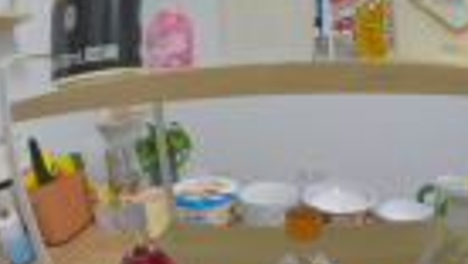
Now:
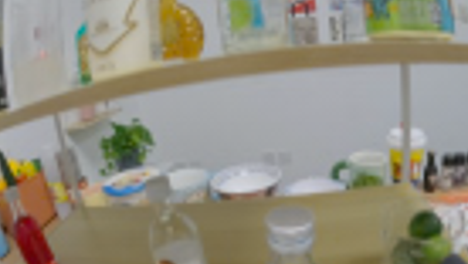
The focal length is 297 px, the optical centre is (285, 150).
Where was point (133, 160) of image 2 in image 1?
[170, 166]
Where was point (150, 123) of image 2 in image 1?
[181, 128]
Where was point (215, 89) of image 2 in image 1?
[253, 100]
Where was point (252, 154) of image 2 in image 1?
[285, 169]
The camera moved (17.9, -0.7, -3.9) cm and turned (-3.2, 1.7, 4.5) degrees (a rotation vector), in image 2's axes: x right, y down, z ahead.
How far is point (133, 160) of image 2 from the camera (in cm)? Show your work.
Match in image 1: (170, 166)
Lens distortion: too large to triangulate
Estimated depth ≈ 133.9 cm
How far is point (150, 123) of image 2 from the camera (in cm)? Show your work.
Match in image 1: (181, 128)
Lens distortion: too large to triangulate
Estimated depth ≈ 201.7 cm
